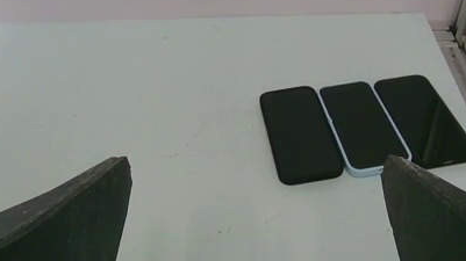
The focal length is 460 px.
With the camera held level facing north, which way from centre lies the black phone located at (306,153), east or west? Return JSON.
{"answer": "east"}

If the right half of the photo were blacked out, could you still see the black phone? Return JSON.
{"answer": "no"}

